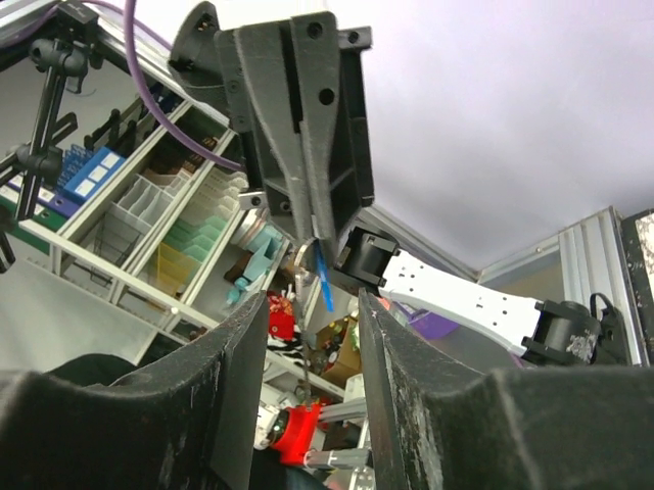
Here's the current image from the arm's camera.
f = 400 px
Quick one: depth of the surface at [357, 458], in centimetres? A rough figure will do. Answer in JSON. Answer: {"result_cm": 81}
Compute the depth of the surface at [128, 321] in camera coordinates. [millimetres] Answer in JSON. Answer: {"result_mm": 2249}
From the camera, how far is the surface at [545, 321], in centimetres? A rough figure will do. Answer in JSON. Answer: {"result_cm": 47}
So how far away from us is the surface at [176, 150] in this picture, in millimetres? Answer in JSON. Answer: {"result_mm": 2418}
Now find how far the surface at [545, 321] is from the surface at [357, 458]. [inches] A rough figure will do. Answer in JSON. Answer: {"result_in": 20}
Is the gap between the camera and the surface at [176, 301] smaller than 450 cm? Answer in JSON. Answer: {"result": true}
